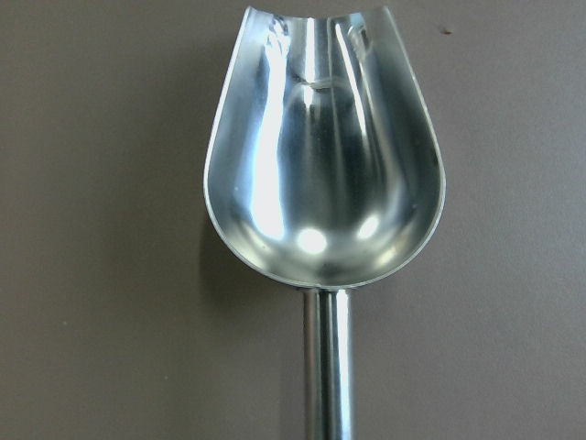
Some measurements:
**From the viewpoint of this shot, is point x=315, y=90 under 40 cm away? Answer yes or no.**
Yes.

**which one closer to camera, point x=330, y=332 or point x=27, y=101?**
Point x=330, y=332.

**depth of point x=407, y=420**
19.9 cm.

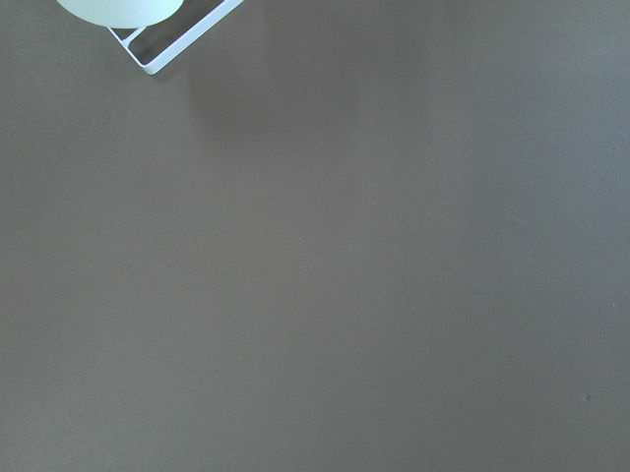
**From the viewpoint of this shot, is point x=548, y=244 under 20 cm away? Answer yes or no.**
No.

**depth of point x=253, y=354**
33.3 cm.

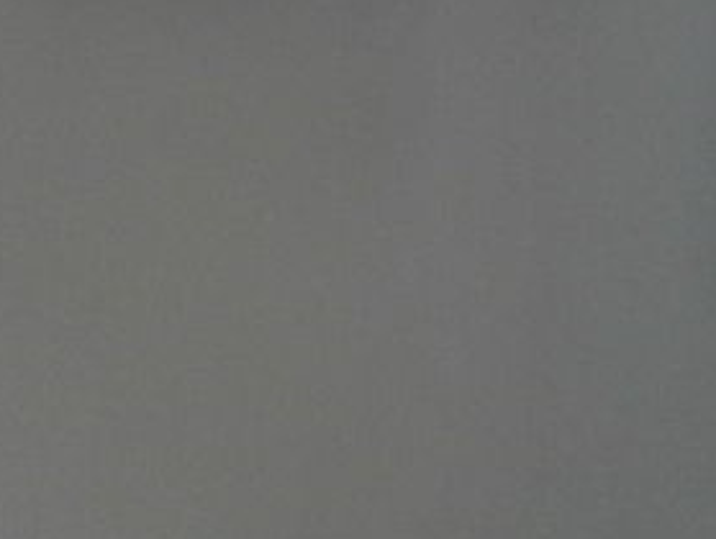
**From the viewpoint of this shot, is point x=707, y=165 under 40 cm away? Answer yes or no.**
Yes.

**depth of point x=8, y=42**
32.3 cm.

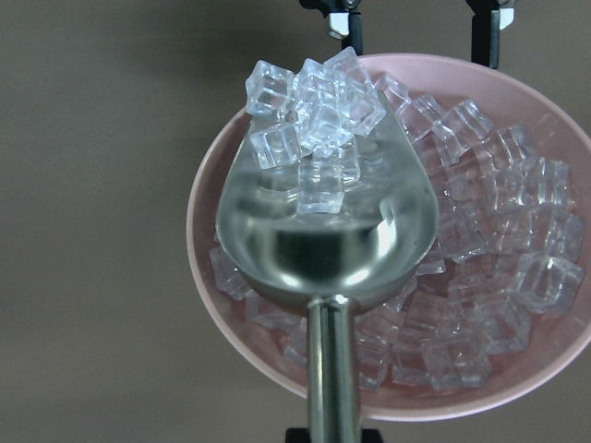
**From the viewpoint of this shot, is point x=87, y=215 under 70 cm away? Answer yes or no.**
Yes.

**depth of point x=116, y=341**
26.6 cm.

